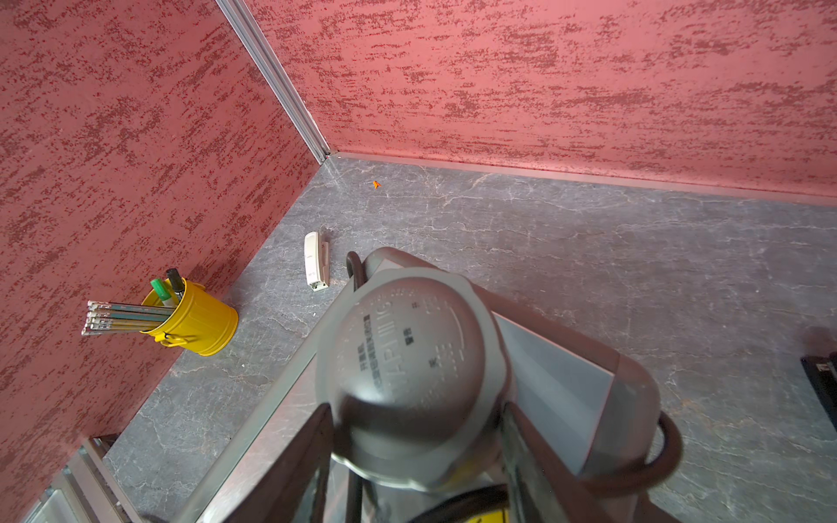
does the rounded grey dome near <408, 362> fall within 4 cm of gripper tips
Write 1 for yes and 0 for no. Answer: 1
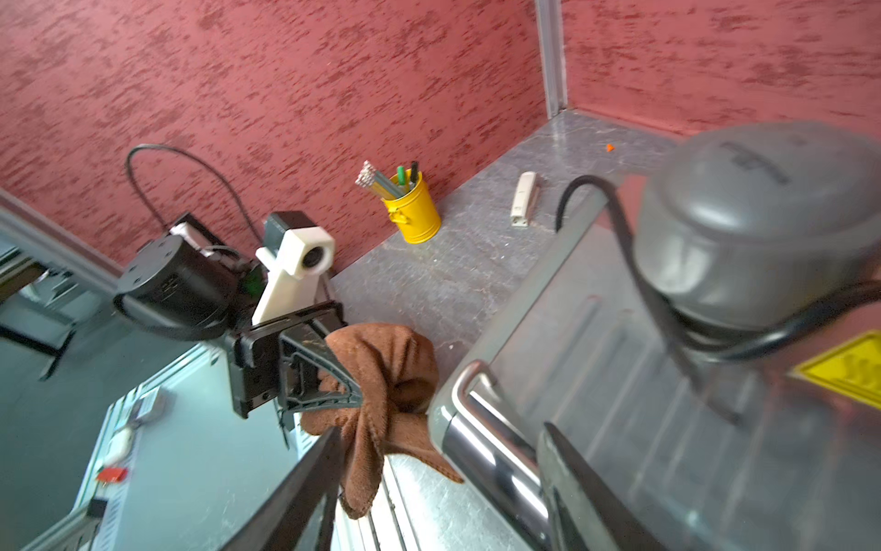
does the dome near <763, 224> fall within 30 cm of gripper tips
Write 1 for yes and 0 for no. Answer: 1
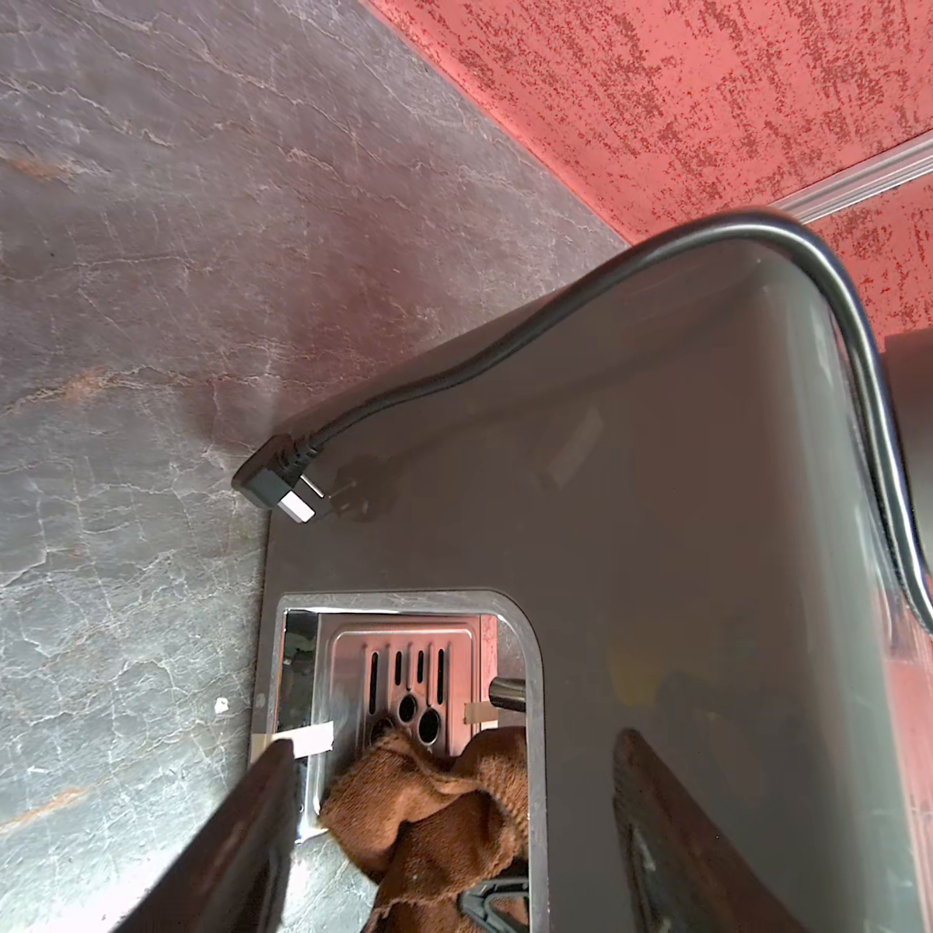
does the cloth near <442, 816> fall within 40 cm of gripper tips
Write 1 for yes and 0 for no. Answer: 1
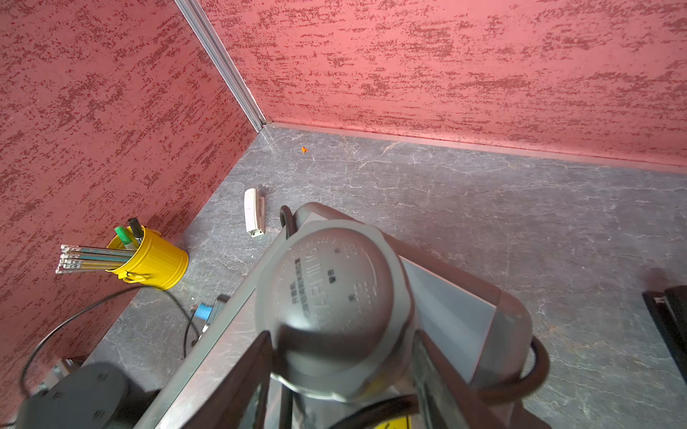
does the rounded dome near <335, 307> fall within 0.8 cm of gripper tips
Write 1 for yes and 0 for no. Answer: 0
